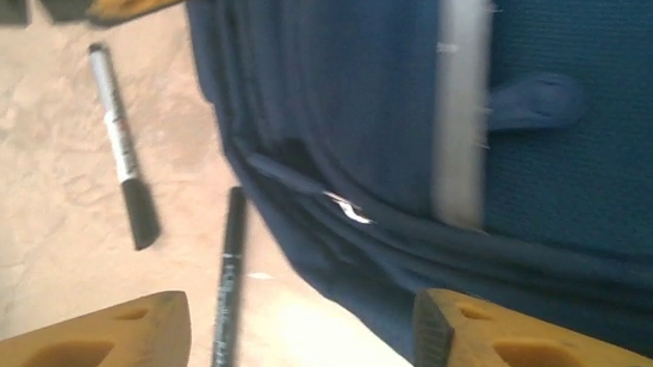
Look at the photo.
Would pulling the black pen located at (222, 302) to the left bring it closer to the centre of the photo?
no
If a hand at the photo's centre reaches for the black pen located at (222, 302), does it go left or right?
left
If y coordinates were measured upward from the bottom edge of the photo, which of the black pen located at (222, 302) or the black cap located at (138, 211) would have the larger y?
the black cap
